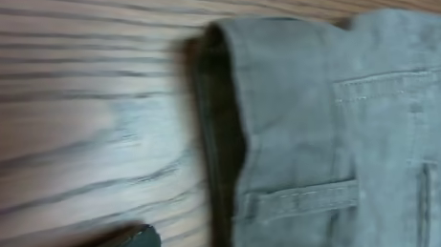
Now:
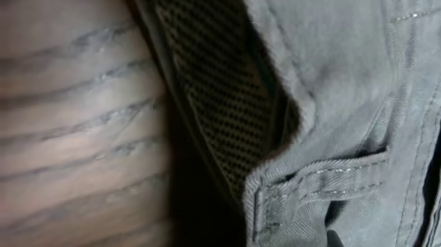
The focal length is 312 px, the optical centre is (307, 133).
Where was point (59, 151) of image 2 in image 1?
[183, 244]
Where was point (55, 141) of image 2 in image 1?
[182, 239]
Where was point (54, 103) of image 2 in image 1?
[182, 219]
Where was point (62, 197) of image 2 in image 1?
out of view
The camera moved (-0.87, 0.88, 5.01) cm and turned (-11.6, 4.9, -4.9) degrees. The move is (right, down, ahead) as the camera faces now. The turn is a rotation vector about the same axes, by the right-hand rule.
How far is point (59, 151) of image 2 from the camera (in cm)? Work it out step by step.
Same point in image 1: (183, 244)
Lens distortion: small
Without the rotation = (183, 244) rotated by (11.6, -4.9, 4.9) degrees = (151, 168)
Disparity in x = 151 - 59 = 92 px
Pixels from centre = 151 - 307 = -156 px
Depth = (focal length * move right - pixels from centre * move ahead) / disparity = (312 * (-0.87) - (-156) * 5.01) / 92 = (-271.44 - (-781.56)) / 92 = 510.12 / 92 = 5.5 cm
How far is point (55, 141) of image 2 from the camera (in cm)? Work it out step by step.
Same point in image 1: (182, 239)
Lens distortion: small
Without the rotation = (182, 239) rotated by (11.6, -4.9, 4.9) degrees = (150, 163)
Disparity in x = 150 - 55 = 95 px
Pixels from centre = 150 - 307 = -157 px
Depth = (focal length * move right - pixels from centre * move ahead) / disparity = (312 * (-0.87) - (-157) * 5.01) / 95 = (-271.44 - (-786.57)) / 95 = 515.13 / 95 = 5.4 cm
